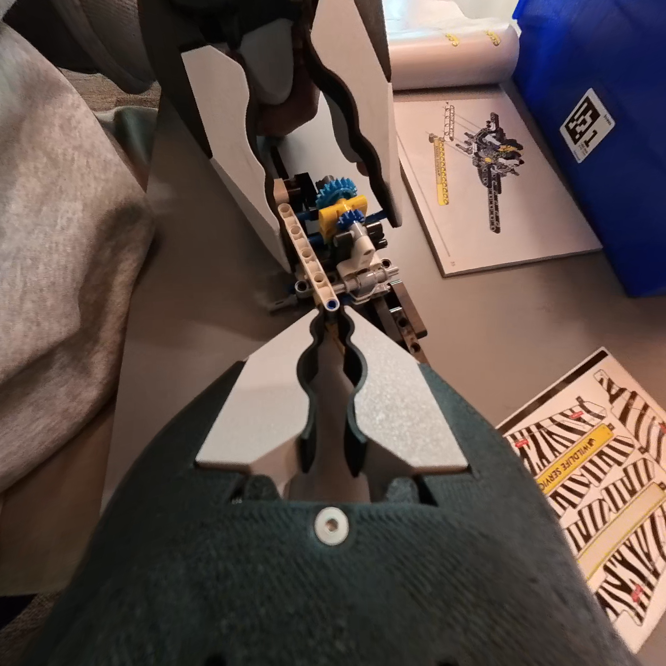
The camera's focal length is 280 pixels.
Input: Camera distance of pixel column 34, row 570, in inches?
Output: 6.9
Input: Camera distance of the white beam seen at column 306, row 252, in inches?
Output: 5.8
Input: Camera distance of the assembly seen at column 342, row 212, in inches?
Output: 5.4
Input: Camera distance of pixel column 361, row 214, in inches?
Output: 5.3
